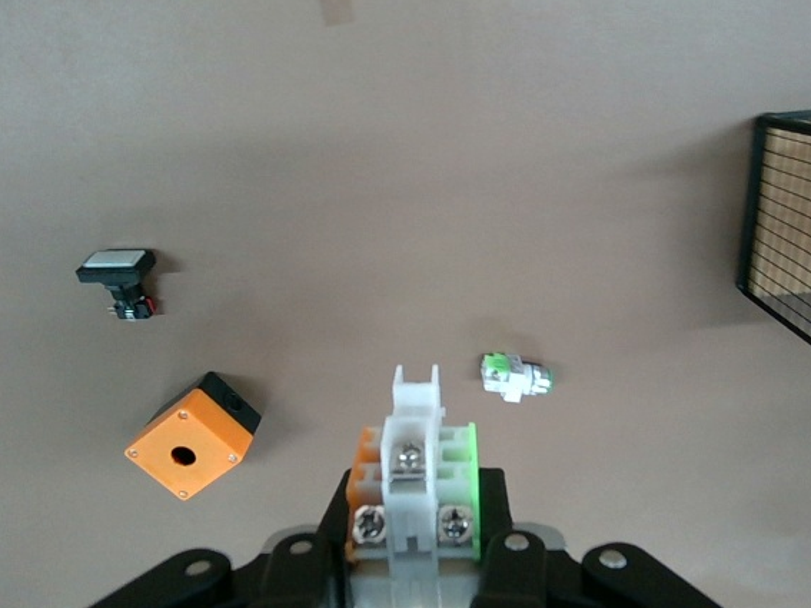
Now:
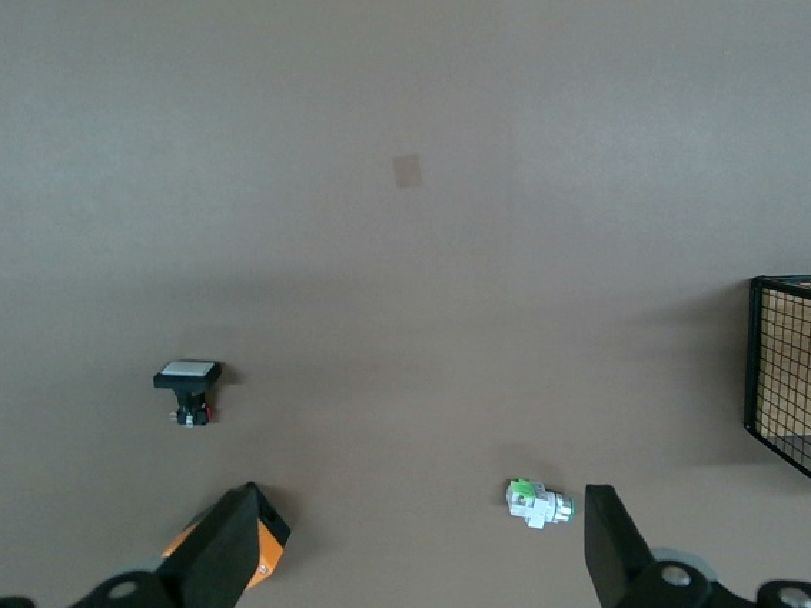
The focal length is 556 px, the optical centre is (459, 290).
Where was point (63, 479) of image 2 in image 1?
[13, 381]
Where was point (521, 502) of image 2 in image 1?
[495, 378]
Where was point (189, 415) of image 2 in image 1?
[128, 309]
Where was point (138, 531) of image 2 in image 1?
[104, 426]
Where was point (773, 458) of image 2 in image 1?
[767, 319]
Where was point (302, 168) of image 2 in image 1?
[205, 6]
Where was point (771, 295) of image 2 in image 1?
[777, 136]
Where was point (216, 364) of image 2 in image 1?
[148, 251]
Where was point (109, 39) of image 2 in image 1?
out of view
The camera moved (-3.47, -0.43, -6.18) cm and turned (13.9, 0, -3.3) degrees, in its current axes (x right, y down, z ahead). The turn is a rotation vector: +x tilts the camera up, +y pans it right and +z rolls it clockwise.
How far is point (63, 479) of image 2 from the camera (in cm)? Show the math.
In image 1: (13, 381)
Lens distortion: small
Corrected for the turn = (13, 381) rotated by (-13.9, 0, 3.3) degrees = (-26, 499)
Shift in x = -26 - 63 = -89 px
Pixels from centre = -26 - 459 = -485 px
Depth = (focal length × move right - pixels from centre × move ahead) / shift = (556 × (-3.47) - (-485) × (-6.18)) / (-89) = (-1929.32 - 2997.3) / (-89) = -4926.62 / (-89) = 55.4 cm
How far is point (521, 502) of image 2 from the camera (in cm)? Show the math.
In image 1: (495, 378)
Lens distortion: small
Corrected for the turn = (495, 378) rotated by (-13.9, 0, 3.3) degrees = (488, 527)
Shift in x = 488 - 521 = -33 px
Pixels from centre = 488 - 459 = 29 px
Depth = (focal length × move right - pixels from centre × move ahead) / shift = (556 × (-3.47) - 29 × (-6.18)) / (-33) = (-1929.32 - (-179.22)) / (-33) = -1750.1 / (-33) = 53.0 cm
